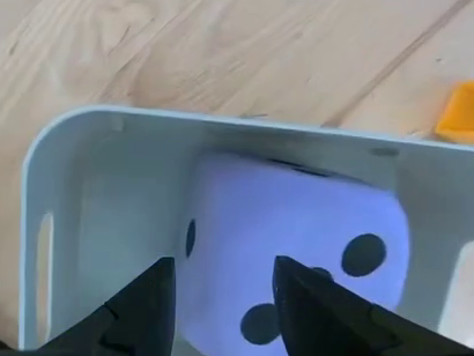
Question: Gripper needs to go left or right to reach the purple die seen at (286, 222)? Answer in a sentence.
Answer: To bring the tool in line with the purple die seen at (286, 222), nudge it right.

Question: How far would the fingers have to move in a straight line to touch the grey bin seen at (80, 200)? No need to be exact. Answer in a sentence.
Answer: From the fingertips, the distance to the grey bin seen at (80, 200) comes to 0.11 m.

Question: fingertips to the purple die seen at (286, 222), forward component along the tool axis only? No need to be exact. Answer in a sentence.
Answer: The gripper's remaining advance to be level with the purple die seen at (286, 222) is 0.02 m.

